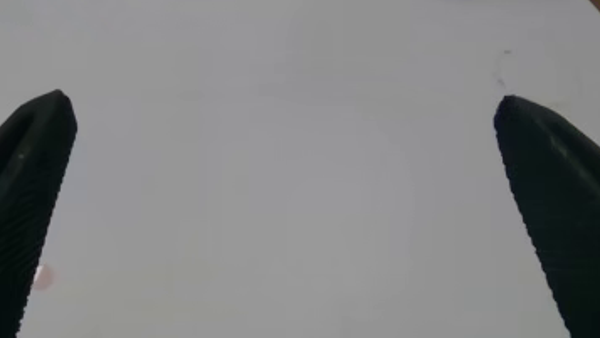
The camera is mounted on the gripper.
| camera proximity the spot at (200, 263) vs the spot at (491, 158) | spot at (200, 263) |
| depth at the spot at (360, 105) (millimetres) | 355 |
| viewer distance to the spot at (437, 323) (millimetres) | 253 |
